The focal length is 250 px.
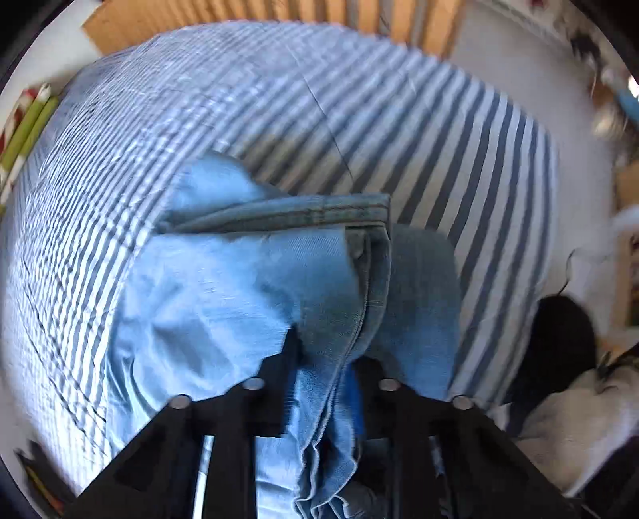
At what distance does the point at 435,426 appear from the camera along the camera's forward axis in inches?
2.40

